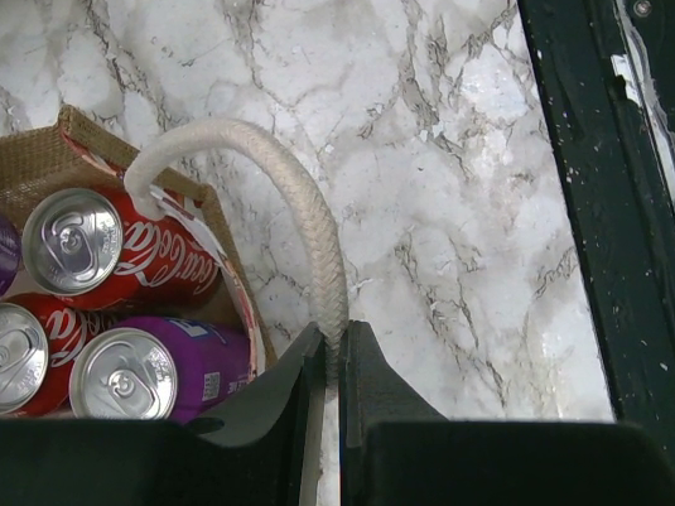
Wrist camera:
Camera distance of pixel column 183, row 27? Tell me briefly. Answer: It's roughly 393 mm from the lens.
please estimate depth for pixel column 27, row 242
Tell me briefly. Answer: Close to 250 mm.
What's the distance from my viewpoint to pixel column 461, row 70? Tell me briefly. Answer: It's about 353 mm away.
Judging by depth only, is pixel column 461, row 386 nearer to the viewer than pixel column 249, row 114? Answer: Yes
Range to pixel column 382, row 256? Tell me briefly. Answer: I'd estimate 339 mm.
Pixel column 625, row 326 is how far from the camera? Tell me briefly. Answer: 307 mm from the camera.
